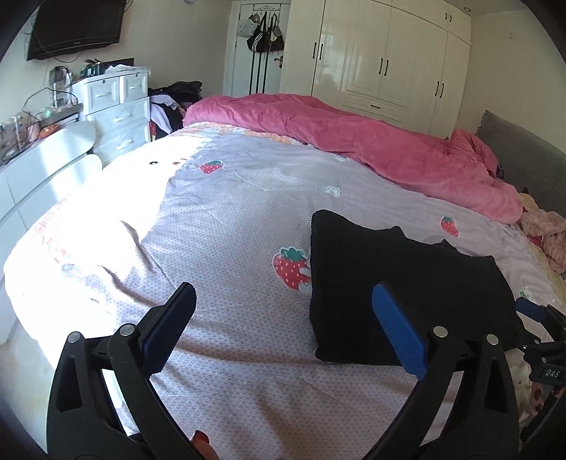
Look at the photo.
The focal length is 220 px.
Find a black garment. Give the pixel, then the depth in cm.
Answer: 400,283, 25.3 cm
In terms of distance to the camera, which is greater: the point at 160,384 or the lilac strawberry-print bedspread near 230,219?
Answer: lilac strawberry-print bedspread near 230,219
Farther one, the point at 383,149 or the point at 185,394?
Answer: point at 383,149
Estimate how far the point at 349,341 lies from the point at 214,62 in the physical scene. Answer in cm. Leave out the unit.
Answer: 334.3
